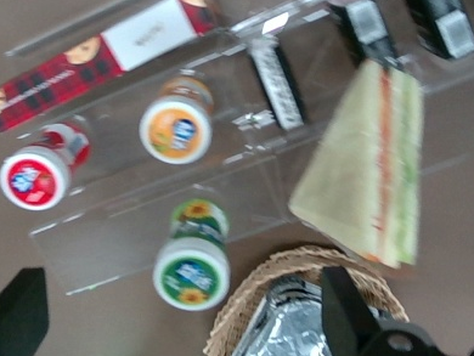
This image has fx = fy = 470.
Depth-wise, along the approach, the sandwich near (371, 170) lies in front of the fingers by 16.9 cm.
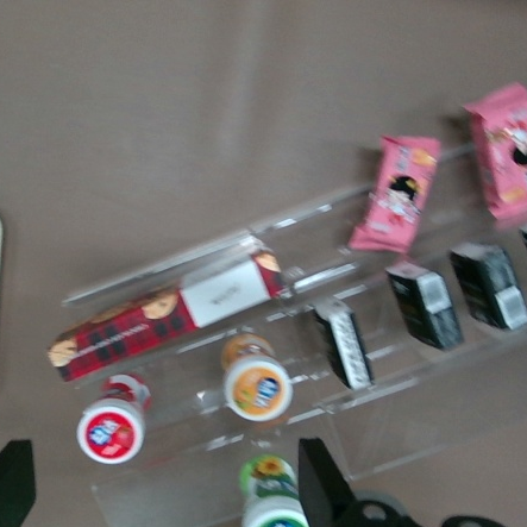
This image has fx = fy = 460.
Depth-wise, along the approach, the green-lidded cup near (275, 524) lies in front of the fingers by 16.9 cm.
